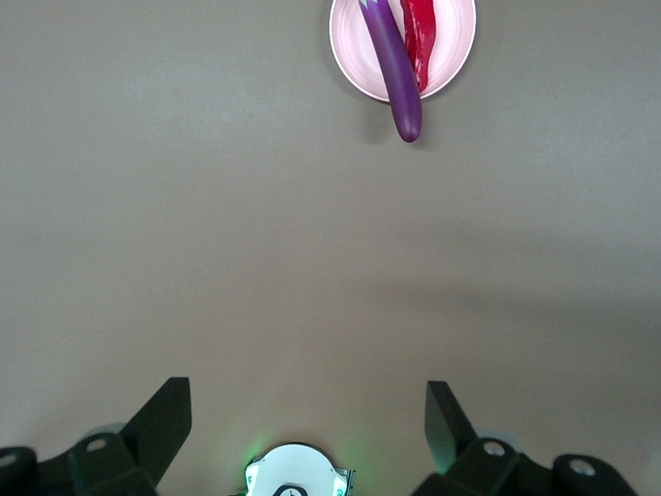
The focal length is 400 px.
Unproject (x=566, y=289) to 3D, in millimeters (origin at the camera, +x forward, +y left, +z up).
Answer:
(640, -374, -60)

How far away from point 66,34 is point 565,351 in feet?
3.04

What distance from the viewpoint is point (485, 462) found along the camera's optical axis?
99 mm

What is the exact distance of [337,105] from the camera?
59.5 cm

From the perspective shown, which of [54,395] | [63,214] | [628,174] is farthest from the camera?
[54,395]

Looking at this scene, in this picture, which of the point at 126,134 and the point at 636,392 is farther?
the point at 636,392

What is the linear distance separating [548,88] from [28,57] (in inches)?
30.51

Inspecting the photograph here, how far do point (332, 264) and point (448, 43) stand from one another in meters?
0.36

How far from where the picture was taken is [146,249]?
2.171 feet

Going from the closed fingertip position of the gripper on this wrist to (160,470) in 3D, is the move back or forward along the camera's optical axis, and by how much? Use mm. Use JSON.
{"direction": "back", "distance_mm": 40}

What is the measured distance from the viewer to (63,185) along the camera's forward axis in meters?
0.64

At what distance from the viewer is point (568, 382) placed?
0.68 meters

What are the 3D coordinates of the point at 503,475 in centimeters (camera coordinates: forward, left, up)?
(9.4, -4.0, -5.3)

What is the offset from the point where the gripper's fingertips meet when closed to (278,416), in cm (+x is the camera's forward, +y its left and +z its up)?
(55.8, 9.0, -23.6)

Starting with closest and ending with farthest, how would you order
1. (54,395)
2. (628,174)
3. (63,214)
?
(628,174) → (63,214) → (54,395)

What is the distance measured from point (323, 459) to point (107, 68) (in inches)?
29.33

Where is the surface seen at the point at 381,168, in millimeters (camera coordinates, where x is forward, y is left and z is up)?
(612, -73, 128)

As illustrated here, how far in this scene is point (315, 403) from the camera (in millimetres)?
712

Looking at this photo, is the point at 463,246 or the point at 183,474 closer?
the point at 463,246

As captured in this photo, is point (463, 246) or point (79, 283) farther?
point (79, 283)

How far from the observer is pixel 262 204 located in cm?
63.4

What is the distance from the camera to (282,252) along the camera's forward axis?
651 mm

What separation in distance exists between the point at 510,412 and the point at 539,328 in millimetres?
163

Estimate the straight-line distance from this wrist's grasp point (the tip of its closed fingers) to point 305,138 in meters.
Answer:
0.50

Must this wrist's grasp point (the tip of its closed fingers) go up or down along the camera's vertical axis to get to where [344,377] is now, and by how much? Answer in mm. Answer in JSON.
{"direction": "down", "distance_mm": 156}

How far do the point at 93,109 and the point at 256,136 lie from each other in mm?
258

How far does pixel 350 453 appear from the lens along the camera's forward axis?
2.401 feet
